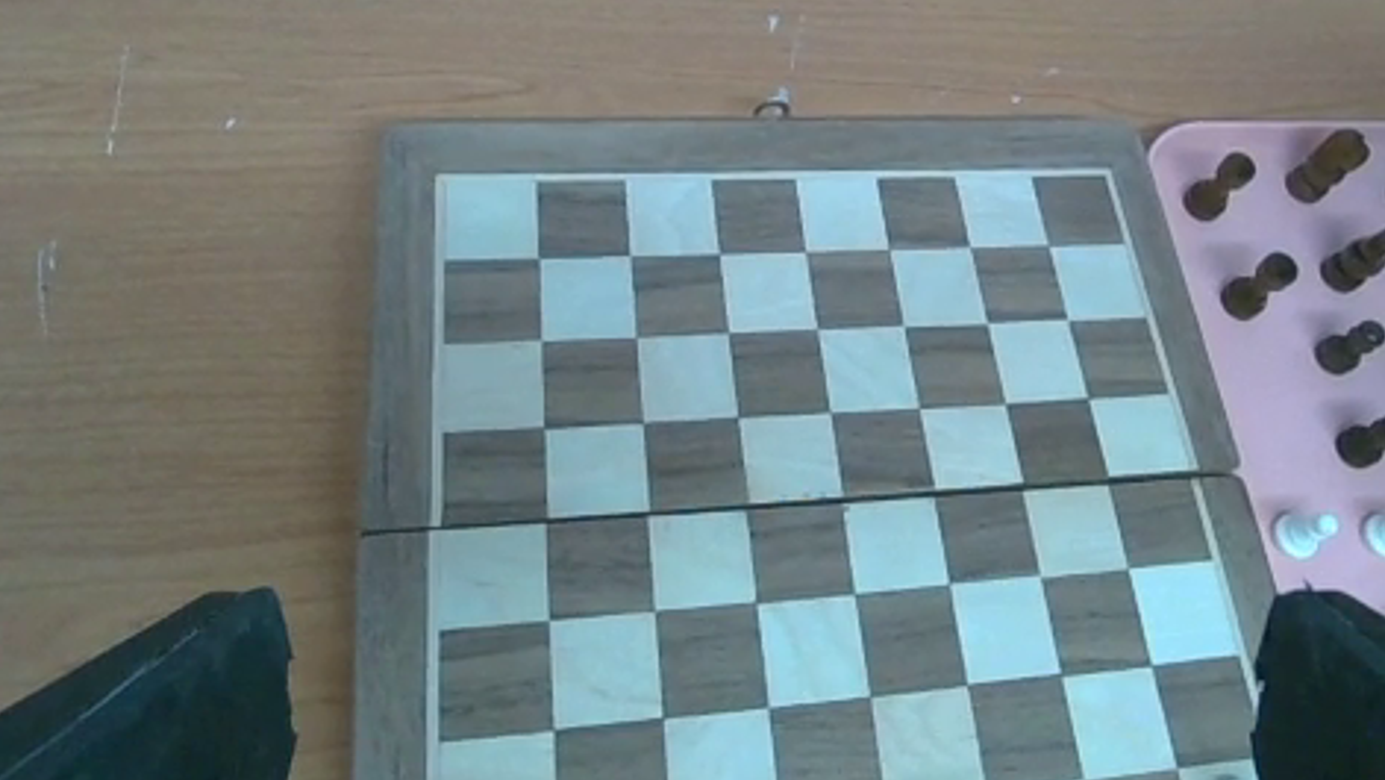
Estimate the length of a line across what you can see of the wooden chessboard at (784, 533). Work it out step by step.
Physical span: about 28.3 cm
Opposite edges: (365, 538), (1250, 529)
Apparent span = sqrt((1250 - 365)^2 + (538 - 529)^2) = 885 px
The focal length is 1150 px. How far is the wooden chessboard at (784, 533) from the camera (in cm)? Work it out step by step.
Depth = focal length * physical span / apparent span = 1150 * 28.3 / 885 = 36.8 cm
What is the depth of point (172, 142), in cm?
40.7
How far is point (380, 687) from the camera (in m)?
0.316
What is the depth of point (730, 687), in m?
0.332
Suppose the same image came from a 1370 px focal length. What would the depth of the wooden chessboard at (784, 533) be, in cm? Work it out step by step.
Depth = focal length * physical span / apparent span = 1370 * 28.3 / 885 = 43.8 cm
